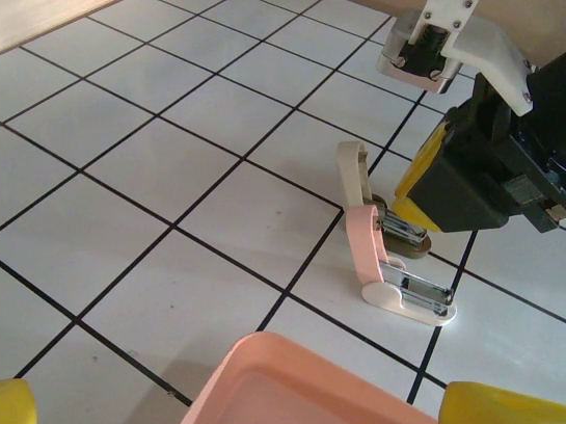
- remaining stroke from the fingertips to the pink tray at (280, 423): 10 cm
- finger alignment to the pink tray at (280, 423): Right 3 cm, then down 12 cm
